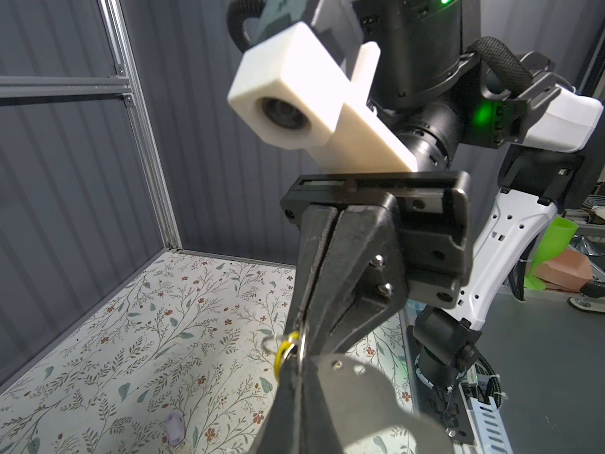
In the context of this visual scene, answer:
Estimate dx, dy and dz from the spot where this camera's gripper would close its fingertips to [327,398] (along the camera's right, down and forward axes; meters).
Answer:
(0.011, 0.011, 0.002)

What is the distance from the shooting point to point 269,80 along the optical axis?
77 mm

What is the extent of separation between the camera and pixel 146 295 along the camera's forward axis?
647 millimetres

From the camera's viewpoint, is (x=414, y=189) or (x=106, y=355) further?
(x=106, y=355)

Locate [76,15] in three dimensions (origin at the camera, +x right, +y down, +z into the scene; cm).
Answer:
(-48.6, -42.5, 53.3)

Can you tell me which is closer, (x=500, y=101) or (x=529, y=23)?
(x=500, y=101)

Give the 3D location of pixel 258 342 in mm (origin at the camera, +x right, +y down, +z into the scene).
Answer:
(-93, 227, 534)

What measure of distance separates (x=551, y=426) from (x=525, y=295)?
0.33 metres

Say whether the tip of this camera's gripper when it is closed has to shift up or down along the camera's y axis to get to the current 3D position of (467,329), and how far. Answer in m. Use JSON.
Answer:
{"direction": "down", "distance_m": 0.090}

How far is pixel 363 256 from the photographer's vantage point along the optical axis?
4.56 inches

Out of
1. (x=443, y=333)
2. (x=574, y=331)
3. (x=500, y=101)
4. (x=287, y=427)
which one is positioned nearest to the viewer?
(x=287, y=427)

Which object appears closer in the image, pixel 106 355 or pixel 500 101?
pixel 500 101

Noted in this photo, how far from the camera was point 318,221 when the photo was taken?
0.446 ft

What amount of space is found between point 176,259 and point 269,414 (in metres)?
0.81

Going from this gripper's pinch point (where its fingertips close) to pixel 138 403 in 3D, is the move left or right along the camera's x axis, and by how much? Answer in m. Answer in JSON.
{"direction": "left", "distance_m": 0.280}

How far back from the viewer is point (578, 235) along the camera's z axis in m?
0.90

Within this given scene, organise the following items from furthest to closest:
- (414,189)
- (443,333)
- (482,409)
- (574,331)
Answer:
(574,331), (482,409), (443,333), (414,189)

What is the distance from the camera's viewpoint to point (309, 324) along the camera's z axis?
11.5 cm

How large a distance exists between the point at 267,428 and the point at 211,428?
0.44 meters

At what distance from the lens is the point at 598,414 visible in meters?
0.43

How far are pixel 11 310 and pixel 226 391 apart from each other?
44.1cm

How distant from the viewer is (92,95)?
585 mm

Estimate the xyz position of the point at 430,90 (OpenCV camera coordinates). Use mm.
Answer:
(77, -78, 156)

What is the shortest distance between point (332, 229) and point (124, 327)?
63.2 centimetres

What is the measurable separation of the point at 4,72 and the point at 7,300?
38.7 cm

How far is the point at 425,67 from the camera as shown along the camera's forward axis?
0.15 metres

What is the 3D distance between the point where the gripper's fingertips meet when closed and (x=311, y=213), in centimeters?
7.4
